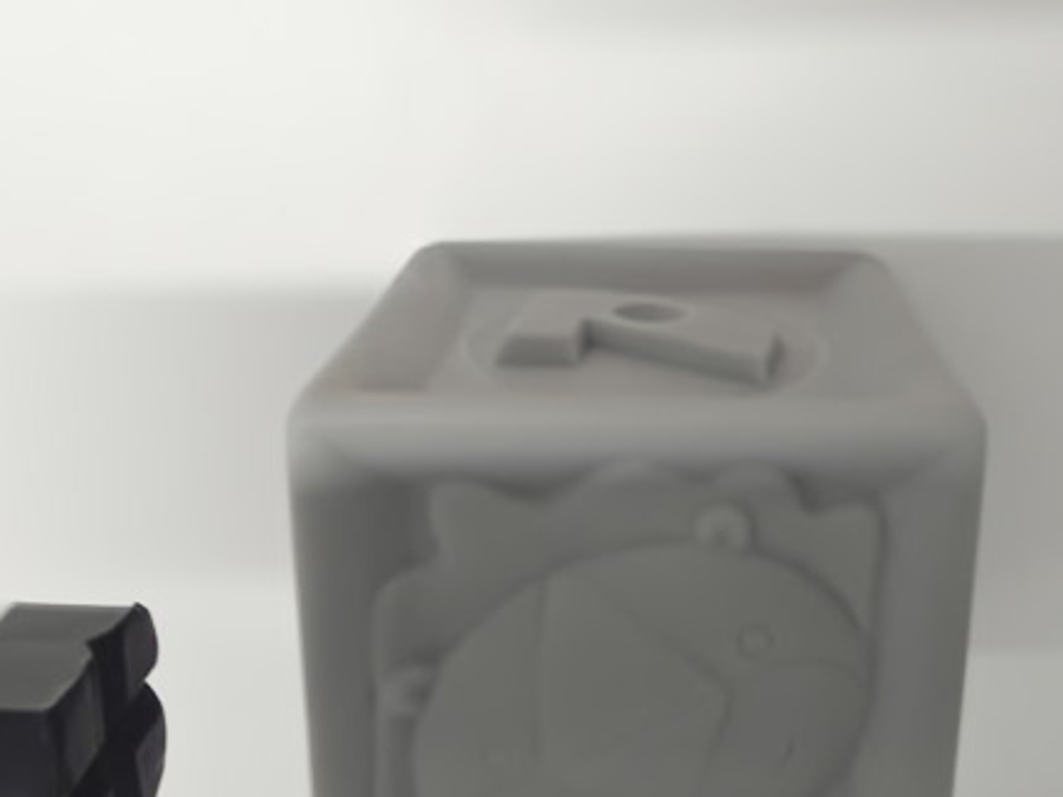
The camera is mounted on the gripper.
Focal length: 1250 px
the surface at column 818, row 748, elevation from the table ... 52 millimetres.
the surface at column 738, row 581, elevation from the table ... 51 millimetres.
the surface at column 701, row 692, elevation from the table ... 52 millimetres.
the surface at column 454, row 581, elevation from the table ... 52 millimetres.
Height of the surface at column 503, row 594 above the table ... 52 millimetres.
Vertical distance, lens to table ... 140 millimetres.
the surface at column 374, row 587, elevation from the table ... 52 millimetres.
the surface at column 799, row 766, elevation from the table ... 52 millimetres.
